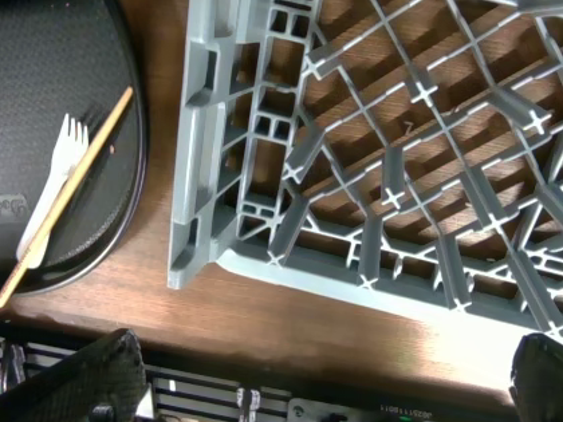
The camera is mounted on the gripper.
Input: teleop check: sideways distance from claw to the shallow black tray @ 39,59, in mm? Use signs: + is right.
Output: -213
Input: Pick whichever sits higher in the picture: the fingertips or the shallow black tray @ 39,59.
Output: the shallow black tray @ 39,59
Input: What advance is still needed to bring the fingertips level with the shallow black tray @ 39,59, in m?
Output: 0.25
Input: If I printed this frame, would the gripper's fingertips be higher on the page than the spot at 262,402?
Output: yes
